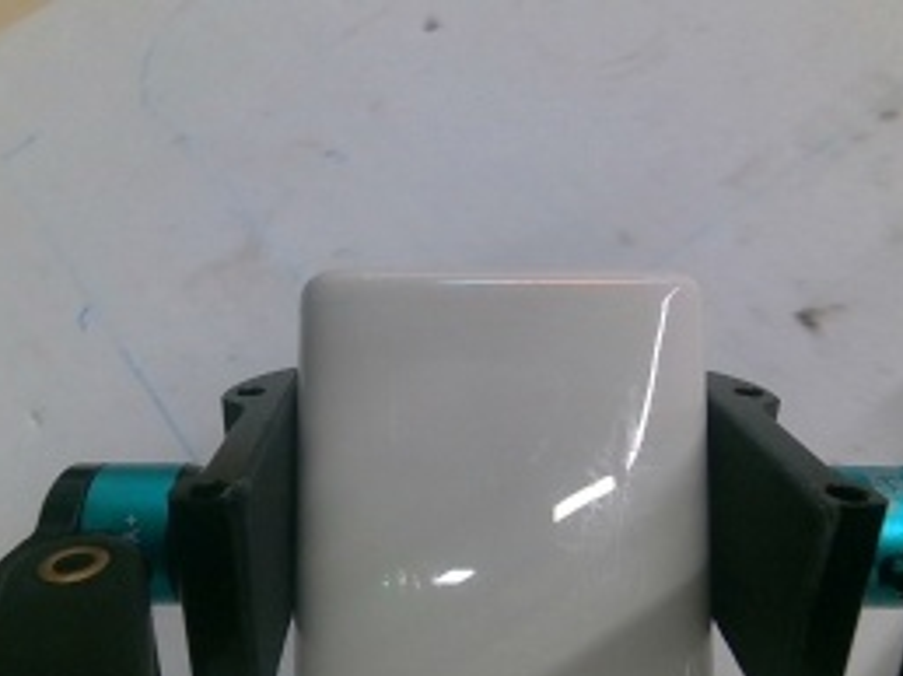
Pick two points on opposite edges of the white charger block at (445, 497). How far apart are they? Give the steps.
Real size ~ 4.9 cm
Opposite edges: (302, 497), (705, 497)
Size in pixels = 705 - 302 = 403 px
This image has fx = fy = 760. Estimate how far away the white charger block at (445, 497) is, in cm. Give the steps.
Depth = focal length * real size / size in pixels = 760 * 4.9 / 403 = 9.2 cm
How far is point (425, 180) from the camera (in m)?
0.242
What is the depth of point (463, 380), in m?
0.092
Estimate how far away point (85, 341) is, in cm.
23.4
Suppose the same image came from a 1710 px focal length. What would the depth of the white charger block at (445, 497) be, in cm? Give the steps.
Depth = focal length * real size / size in pixels = 1710 * 4.9 / 403 = 20.8 cm
